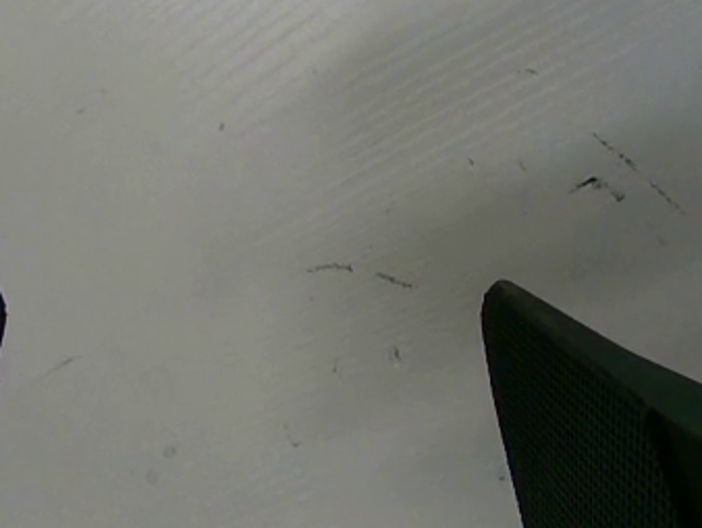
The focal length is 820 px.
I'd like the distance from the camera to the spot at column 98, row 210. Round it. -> 28cm
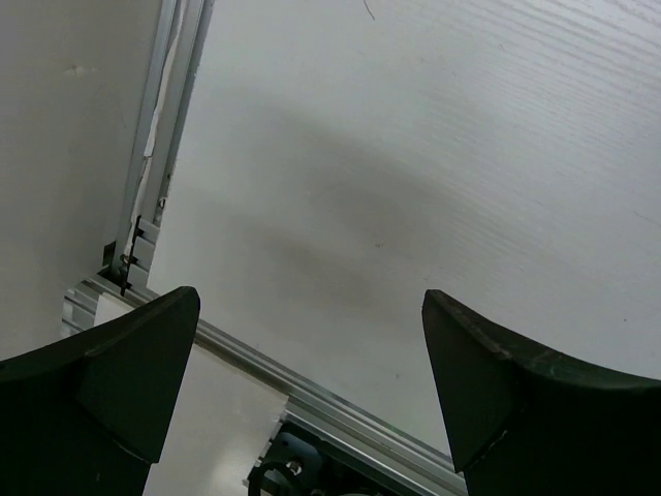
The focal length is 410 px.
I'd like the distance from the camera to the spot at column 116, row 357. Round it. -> 9cm
